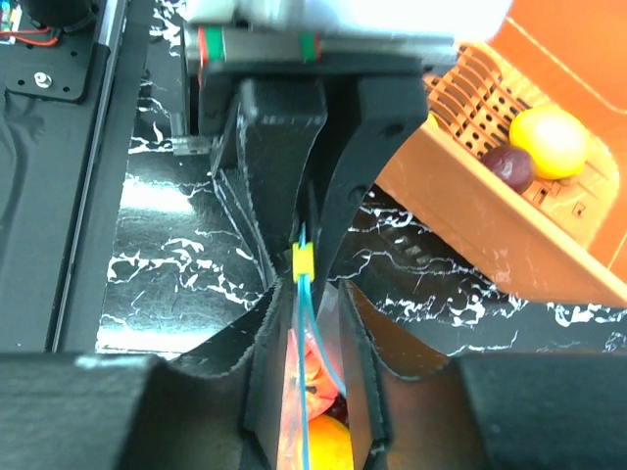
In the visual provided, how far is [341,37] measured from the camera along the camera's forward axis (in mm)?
97

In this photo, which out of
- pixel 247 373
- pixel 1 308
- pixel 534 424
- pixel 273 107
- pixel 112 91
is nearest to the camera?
pixel 534 424

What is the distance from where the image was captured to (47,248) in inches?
13.92

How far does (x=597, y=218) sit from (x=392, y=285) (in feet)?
0.85

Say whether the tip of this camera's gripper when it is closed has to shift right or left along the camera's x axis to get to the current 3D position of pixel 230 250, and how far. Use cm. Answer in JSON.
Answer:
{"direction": "left", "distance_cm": 8.5}

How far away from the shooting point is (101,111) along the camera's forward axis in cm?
38.9

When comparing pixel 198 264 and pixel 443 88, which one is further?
pixel 443 88

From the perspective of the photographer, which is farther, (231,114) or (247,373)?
(231,114)

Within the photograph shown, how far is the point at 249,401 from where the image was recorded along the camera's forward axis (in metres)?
0.07

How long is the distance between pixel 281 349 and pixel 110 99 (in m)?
0.39

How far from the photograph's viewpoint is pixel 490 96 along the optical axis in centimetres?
45.5

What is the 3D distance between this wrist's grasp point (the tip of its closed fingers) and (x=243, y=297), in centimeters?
24.5

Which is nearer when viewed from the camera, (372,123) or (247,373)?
(247,373)

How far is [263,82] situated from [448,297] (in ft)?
1.24

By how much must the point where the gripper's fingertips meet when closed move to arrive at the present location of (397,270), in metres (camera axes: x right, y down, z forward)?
(0.088, 0.015, 0.267)

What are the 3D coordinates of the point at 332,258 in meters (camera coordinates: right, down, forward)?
(0.006, 0.008, 0.158)

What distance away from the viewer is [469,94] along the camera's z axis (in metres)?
0.45

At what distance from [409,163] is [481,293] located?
0.658 feet

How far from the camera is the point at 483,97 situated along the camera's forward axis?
459 mm

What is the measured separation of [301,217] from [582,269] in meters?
0.23

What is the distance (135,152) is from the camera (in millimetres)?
387

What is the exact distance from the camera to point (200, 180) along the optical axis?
0.39 m

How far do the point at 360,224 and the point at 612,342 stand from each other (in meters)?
0.34

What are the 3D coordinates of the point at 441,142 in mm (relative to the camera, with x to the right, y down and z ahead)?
(84, -66, 260)

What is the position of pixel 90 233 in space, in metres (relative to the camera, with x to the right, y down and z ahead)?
(-0.218, -0.006, 0.366)

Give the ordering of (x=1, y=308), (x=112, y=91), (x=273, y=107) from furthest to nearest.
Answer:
(x=112, y=91), (x=1, y=308), (x=273, y=107)

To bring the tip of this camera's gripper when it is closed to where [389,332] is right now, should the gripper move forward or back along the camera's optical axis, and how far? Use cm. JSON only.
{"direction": "back", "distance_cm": 5.7}
